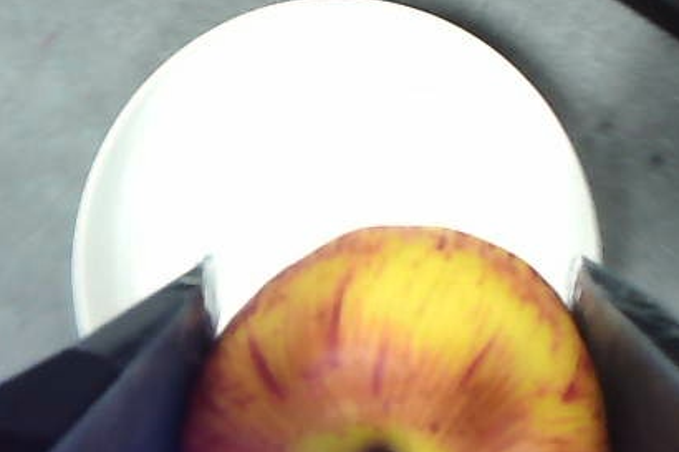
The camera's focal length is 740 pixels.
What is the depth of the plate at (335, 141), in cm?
28.9
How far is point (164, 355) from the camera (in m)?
0.102
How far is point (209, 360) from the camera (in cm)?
10.9
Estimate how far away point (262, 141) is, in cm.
31.3
